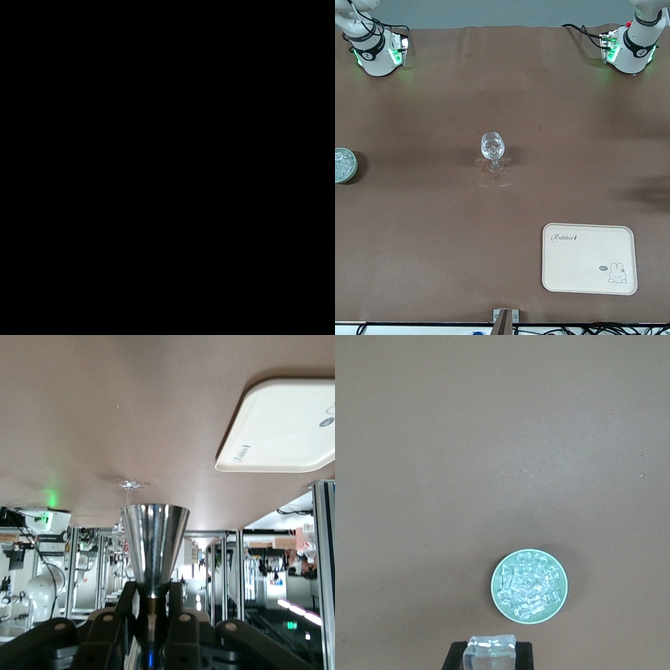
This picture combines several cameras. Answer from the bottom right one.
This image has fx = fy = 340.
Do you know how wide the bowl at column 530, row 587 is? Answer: ~13.6 centimetres
